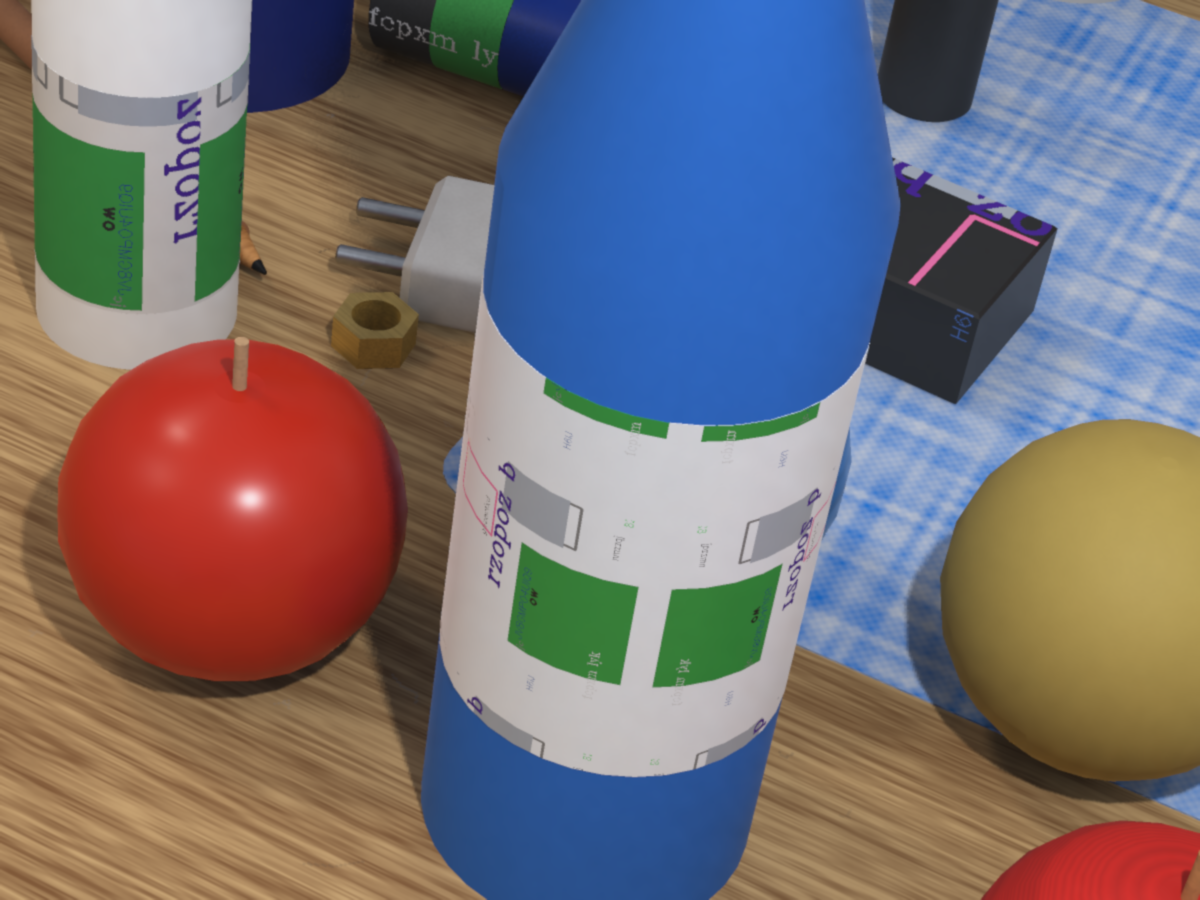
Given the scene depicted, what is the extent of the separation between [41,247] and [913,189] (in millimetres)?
195

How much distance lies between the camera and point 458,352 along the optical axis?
572 mm

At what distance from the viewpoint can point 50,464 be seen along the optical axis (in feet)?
1.73

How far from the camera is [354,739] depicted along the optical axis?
1.582 ft

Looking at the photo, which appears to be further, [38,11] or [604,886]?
[38,11]

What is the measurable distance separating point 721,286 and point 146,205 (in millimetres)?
196

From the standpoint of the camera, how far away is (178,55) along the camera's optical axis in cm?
50.7

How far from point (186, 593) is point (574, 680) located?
0.255 ft

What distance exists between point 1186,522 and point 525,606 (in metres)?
0.12

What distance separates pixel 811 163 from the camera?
36.3 centimetres

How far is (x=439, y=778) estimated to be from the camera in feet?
1.50

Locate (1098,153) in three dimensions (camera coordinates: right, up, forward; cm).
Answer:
(12.6, 7.5, 66.6)

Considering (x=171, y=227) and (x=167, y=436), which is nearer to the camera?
(x=167, y=436)

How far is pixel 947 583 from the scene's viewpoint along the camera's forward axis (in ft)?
1.58

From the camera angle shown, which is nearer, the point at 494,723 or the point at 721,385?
the point at 721,385

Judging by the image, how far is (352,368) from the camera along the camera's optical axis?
1.849 feet

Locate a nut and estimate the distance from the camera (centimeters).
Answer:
(374, 330), 56.1 centimeters

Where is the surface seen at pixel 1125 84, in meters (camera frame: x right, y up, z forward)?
(0.138, 0.096, 0.694)
